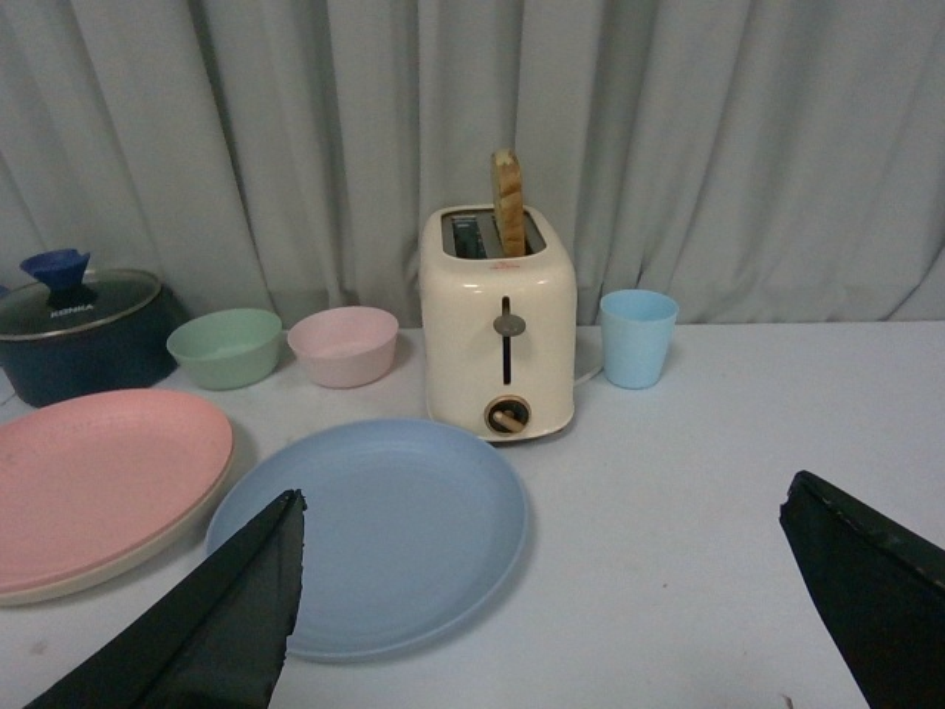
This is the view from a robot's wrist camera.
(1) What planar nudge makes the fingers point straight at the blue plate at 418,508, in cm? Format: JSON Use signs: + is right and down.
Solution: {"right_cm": -5.1, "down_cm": 25.8}
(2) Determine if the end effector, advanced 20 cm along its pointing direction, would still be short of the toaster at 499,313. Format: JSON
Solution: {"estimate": true}
